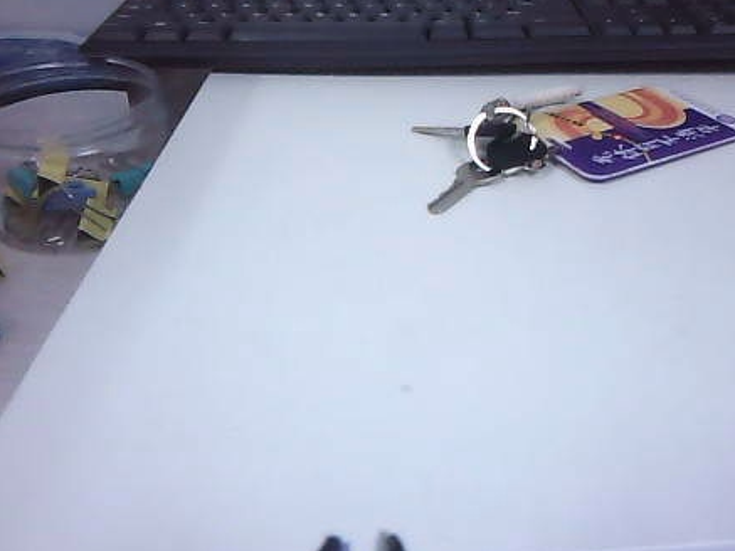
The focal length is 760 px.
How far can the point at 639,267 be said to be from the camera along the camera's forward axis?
0.290 metres

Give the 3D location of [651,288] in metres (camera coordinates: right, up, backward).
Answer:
(0.107, -0.005, -0.280)

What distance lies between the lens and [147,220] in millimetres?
328

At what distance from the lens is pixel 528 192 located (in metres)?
0.339

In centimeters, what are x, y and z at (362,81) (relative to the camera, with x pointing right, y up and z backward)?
(-0.3, 11.3, -44.2)

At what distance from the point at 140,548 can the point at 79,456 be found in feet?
0.127

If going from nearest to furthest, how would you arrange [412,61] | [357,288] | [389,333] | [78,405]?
[78,405] < [389,333] < [357,288] < [412,61]

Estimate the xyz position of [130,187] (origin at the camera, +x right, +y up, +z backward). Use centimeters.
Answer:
(-12.2, 4.6, -41.0)

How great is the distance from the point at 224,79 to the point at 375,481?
296 mm

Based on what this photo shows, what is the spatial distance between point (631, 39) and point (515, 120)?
13.1cm

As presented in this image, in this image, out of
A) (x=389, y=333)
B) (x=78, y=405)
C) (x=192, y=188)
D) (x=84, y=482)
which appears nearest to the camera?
(x=84, y=482)

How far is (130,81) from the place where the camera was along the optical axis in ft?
1.472

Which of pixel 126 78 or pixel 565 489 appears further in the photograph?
pixel 126 78

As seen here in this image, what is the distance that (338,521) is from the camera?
208 millimetres

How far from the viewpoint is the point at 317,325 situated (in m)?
0.272

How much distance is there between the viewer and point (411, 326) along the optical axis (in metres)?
0.269

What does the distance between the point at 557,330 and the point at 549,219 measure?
0.072 meters

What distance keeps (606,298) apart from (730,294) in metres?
0.047

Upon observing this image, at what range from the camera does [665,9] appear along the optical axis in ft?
1.506

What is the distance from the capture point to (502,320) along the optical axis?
270 millimetres

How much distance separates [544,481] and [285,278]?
128 millimetres

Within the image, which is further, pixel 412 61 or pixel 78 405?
pixel 412 61

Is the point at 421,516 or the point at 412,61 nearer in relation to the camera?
the point at 421,516
